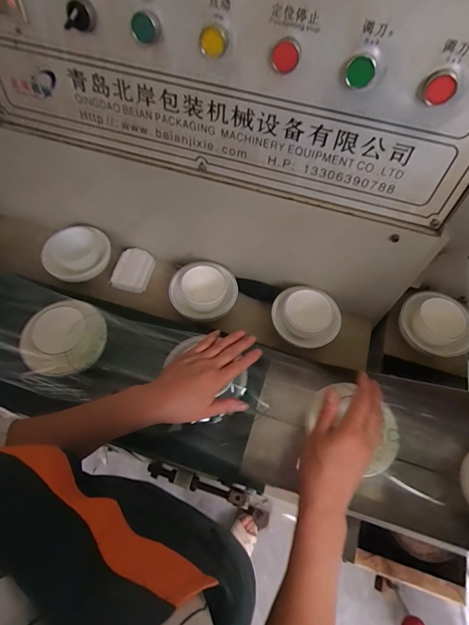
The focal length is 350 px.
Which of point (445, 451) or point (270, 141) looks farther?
point (445, 451)

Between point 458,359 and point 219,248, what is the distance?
458mm

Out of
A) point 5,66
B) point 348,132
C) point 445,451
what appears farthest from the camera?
point 445,451

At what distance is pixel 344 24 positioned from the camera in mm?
321

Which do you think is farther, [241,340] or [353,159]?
[241,340]

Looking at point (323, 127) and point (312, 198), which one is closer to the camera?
point (323, 127)

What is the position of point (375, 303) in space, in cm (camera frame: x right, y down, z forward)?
(23.3, -1.5, 58.5)

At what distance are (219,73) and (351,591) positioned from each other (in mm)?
1355

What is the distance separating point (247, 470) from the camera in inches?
18.40

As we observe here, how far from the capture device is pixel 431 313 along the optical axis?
568 millimetres

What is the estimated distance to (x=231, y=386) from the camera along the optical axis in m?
0.471

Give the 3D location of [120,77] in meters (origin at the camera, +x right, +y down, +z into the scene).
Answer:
(-0.138, -0.286, 0.429)

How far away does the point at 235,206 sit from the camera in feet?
1.745

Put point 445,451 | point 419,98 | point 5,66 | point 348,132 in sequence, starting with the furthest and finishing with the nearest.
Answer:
1. point 445,451
2. point 5,66
3. point 348,132
4. point 419,98

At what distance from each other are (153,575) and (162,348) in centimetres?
31.7

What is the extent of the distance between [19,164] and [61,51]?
0.243 m

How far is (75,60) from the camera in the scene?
423mm

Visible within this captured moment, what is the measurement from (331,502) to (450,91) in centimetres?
40.6

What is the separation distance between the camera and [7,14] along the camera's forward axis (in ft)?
1.294

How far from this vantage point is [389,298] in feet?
1.845

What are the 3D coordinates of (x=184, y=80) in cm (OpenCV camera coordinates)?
(-5.6, -26.3, 40.2)

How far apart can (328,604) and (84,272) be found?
568mm

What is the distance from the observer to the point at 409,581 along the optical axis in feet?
1.478
